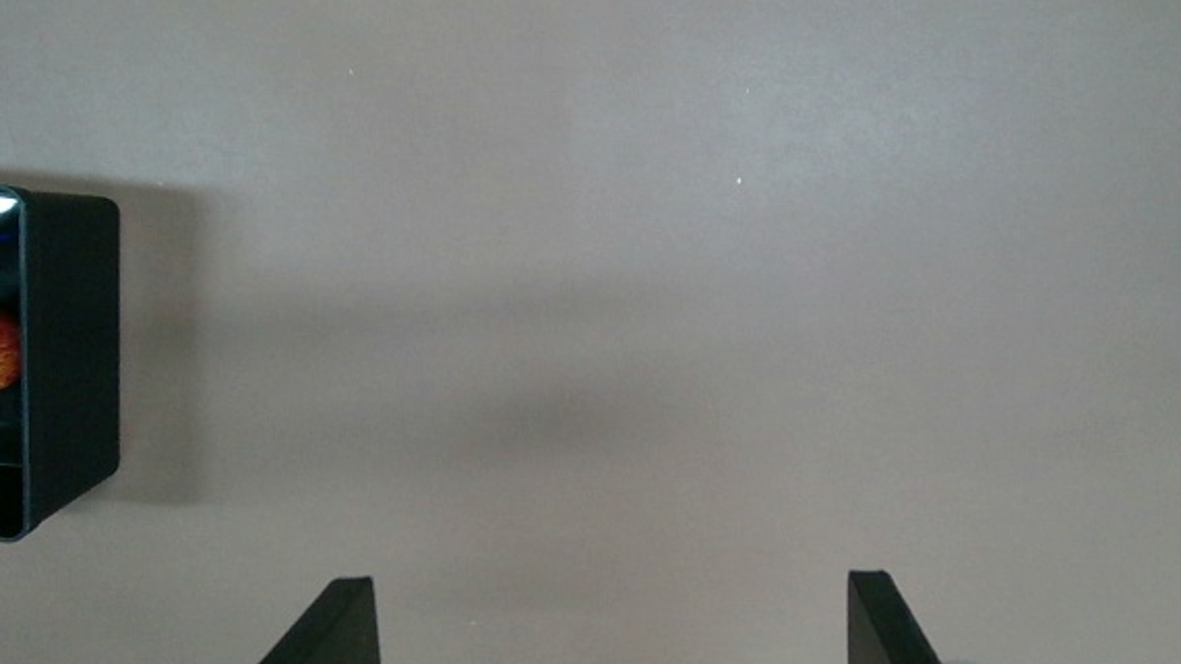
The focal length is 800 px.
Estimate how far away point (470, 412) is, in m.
0.626
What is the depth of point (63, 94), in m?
0.602
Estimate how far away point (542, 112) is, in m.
0.595
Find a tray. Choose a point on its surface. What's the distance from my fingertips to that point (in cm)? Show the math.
Where the fingertips would meet: pixel (614, 588), depth: about 16.4 cm
Tray: pixel (61, 358), depth: about 55.1 cm
Ahead = object depth - fingertip depth = 55.1 - 16.4 = 38.7 cm
Right of the fingertips: about -41.0 cm
Down from the fingertips: about -1.7 cm
Total distance = sqrt(ahead^2 + right^2 + down^2) = sqrt(38.7^2 + (-41.0)^2 + (-1.7)^2) = 56.4 cm
